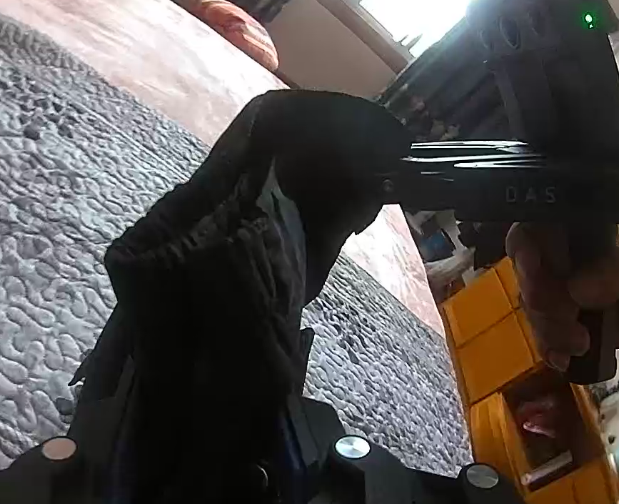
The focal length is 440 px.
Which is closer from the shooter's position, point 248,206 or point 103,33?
point 248,206

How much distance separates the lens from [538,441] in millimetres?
1884

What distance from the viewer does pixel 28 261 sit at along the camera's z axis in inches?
14.68

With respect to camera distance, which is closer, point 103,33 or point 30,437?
point 30,437

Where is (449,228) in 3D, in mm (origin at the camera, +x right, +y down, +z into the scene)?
(1175, -190, 3527)

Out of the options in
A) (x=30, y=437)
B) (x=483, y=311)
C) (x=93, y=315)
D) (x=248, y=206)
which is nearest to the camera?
(x=248, y=206)

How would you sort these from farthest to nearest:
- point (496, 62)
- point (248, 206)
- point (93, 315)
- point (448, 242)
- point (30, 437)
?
point (448, 242) > point (93, 315) > point (30, 437) > point (496, 62) > point (248, 206)

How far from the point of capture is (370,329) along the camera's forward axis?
32.69 inches

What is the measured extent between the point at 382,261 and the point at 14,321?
3.004 ft

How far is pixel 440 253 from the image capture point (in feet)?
10.719

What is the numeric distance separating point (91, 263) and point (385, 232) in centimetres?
98.4

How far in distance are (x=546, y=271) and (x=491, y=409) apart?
6.958 ft

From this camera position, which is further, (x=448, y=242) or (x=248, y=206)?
(x=448, y=242)

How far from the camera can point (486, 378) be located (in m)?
2.178

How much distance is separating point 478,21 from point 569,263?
0.129 meters

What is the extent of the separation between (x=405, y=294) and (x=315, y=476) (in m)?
1.071

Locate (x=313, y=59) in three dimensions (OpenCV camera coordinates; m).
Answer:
(0.087, -1.439, 3.109)

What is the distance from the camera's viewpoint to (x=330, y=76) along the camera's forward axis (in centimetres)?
320.3

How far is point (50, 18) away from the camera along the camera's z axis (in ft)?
2.265

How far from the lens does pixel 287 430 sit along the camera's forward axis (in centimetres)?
8.9

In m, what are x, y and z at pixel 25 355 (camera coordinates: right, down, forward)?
(-0.244, 0.094, 0.318)

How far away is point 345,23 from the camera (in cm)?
295.5

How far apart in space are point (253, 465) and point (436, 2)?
11.979ft
